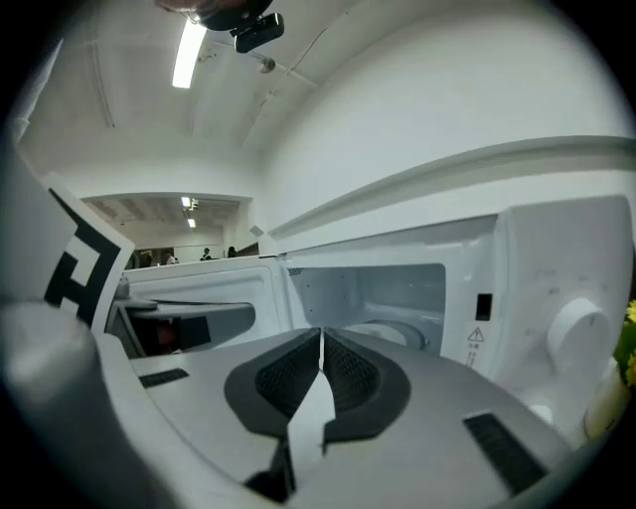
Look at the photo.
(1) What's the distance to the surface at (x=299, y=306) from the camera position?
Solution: 33 cm
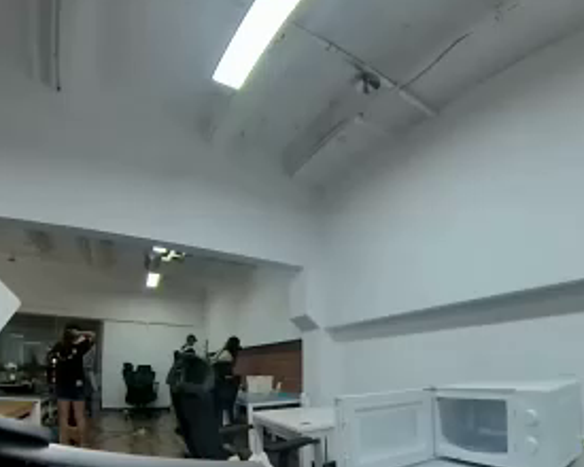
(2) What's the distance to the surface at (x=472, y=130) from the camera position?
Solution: 207 cm
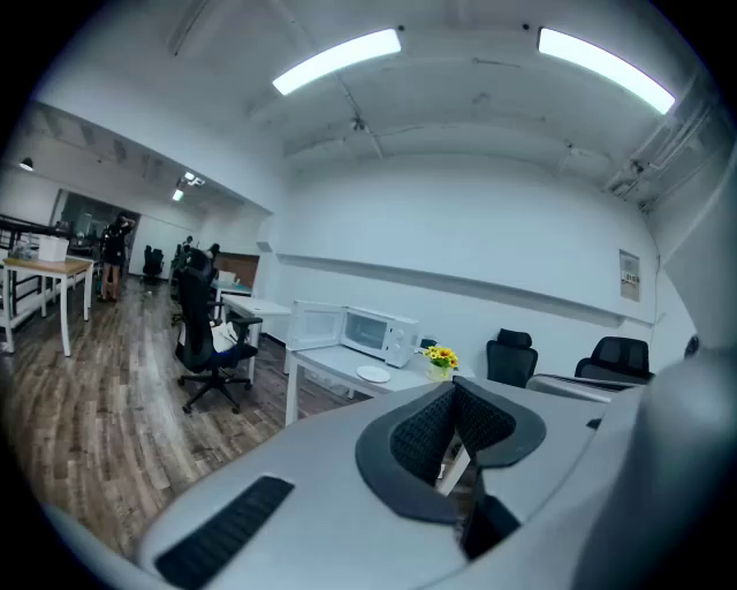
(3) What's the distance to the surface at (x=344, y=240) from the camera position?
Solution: 219 cm
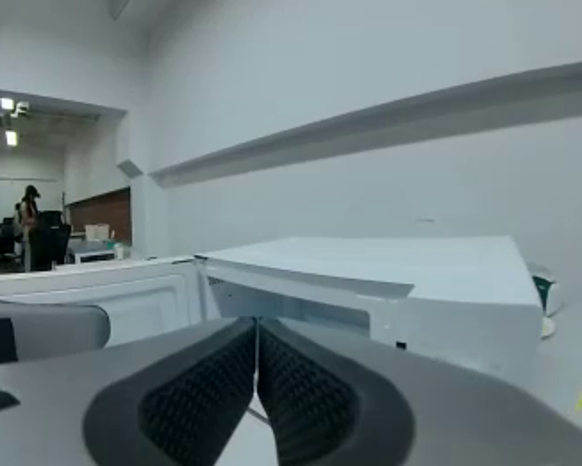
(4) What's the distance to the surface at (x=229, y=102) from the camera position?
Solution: 156 cm
